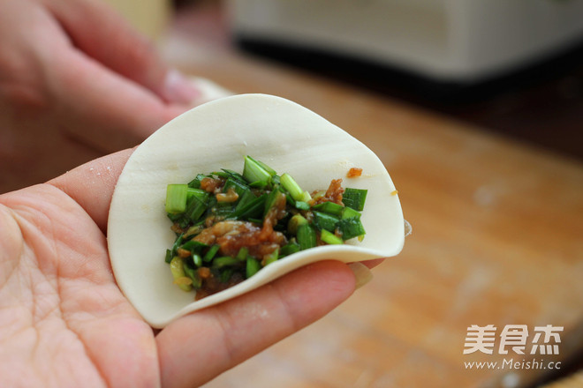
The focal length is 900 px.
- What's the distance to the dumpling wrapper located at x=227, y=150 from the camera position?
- 255 millimetres.
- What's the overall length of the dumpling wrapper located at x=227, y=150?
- 78 millimetres.
